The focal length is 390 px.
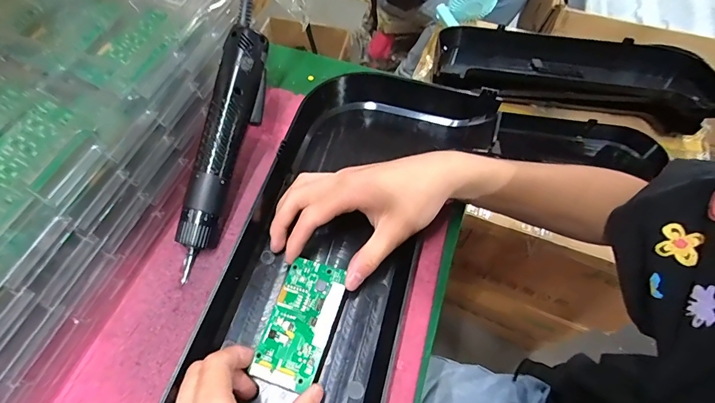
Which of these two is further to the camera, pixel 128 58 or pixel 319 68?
pixel 319 68

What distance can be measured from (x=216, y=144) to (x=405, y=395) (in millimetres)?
251

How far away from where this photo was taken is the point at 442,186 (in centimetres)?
31.0

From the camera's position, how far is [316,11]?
1.813m

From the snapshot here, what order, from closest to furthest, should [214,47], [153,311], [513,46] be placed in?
[153,311]
[214,47]
[513,46]

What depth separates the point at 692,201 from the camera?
295 mm

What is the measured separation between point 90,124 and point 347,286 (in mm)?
231

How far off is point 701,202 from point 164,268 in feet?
1.379

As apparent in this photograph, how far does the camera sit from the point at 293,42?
1561 mm

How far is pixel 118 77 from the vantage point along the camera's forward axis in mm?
309

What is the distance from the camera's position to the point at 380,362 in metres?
0.293

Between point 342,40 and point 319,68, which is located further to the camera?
point 342,40

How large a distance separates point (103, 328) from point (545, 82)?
0.759 meters

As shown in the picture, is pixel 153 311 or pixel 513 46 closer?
pixel 153 311

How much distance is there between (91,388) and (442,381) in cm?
36.2

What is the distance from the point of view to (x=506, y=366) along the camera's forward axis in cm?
109.7

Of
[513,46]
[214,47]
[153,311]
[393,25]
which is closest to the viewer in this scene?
[153,311]

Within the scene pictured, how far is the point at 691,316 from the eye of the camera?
0.902 ft

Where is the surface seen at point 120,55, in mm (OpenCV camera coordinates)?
(-199, -122, 321)

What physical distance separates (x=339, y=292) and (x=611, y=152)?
26.95 inches

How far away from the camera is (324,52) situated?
5.093 feet

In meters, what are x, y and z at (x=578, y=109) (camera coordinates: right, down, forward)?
(0.433, -0.180, 0.787)

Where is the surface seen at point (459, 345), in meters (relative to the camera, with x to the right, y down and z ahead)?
(0.297, 0.420, 1.126)
